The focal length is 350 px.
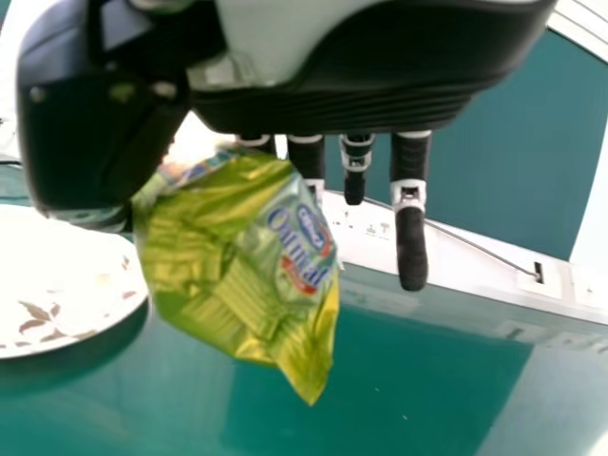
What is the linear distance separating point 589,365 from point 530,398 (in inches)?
7.46

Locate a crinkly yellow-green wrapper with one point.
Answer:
(223,257)

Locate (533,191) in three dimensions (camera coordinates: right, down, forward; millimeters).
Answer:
(423, -60, 667)

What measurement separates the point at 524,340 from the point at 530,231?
0.324m

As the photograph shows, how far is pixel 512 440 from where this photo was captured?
0.770 ft

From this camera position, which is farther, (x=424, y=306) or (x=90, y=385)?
(x=424, y=306)

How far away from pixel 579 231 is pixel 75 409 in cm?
90.1

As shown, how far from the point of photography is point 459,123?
24.85 inches

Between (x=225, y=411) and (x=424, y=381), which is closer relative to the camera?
(x=225, y=411)

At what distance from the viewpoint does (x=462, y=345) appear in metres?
0.383

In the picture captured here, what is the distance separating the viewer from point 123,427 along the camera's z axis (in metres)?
0.164

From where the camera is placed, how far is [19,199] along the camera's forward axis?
1.377ft

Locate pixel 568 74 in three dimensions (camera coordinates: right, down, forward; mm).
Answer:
(510, -311, 620)

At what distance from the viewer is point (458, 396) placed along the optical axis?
0.282 meters

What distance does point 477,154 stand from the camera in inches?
25.41

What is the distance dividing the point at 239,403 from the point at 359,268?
364 millimetres

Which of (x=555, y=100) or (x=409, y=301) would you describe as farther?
(x=555, y=100)

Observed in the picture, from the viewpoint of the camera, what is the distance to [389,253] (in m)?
0.574
